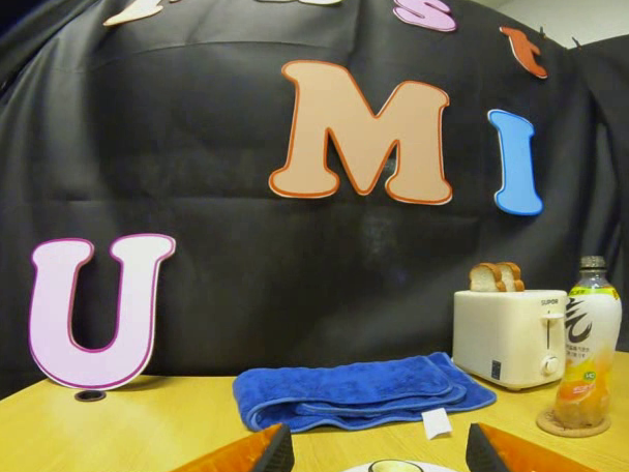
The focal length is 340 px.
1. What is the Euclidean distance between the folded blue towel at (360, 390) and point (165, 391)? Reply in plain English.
The estimated distance from point (165, 391) to the folded blue towel at (360, 390) is 30.7 cm.
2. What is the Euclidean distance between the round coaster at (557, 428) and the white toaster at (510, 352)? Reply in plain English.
The estimated distance from the white toaster at (510, 352) to the round coaster at (557, 428) is 15.6 cm.
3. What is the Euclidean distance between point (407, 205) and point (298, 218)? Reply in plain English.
The estimated distance from point (298, 218) to point (407, 205) is 20.3 cm.
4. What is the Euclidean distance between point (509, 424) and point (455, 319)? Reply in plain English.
The estimated distance from point (455, 319) to point (509, 424) is 30.0 cm.
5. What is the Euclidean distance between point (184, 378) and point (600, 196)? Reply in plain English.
The estimated distance from point (600, 196) to point (184, 378) is 103.2 cm.
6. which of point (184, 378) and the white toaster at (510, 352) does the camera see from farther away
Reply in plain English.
Comparing how far point (184, 378) and the white toaster at (510, 352) are from the camera, the farther is point (184, 378).
